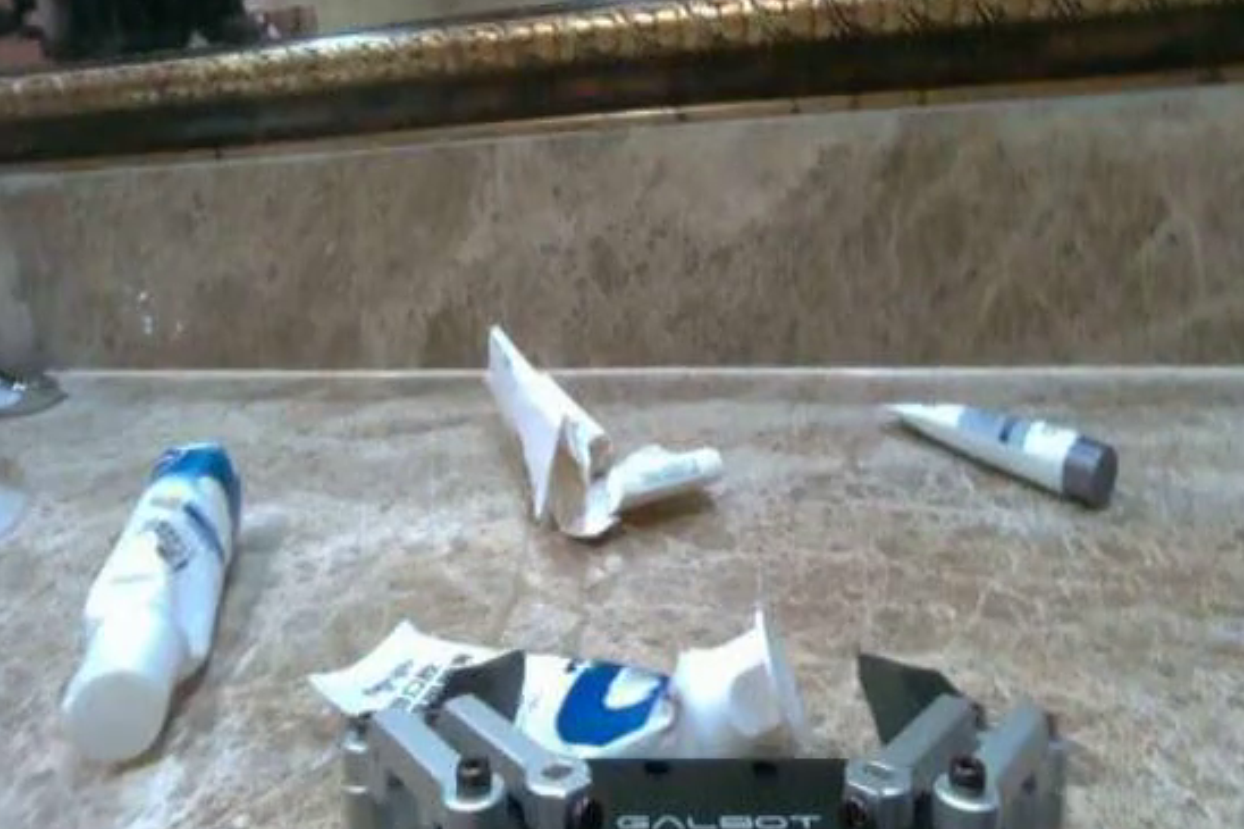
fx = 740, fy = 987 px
Q1. The crumpled white tube at x=570, y=444 or the crushed blue-and-white tube at x=616, y=698, farther from camera?
A1. The crumpled white tube is the farther one.

Q2. Distance, the thin capped tube at x=1002, y=444 to the crumpled white tube at x=570, y=444? Measure in inches.
A2. They're about 8.0 inches apart.

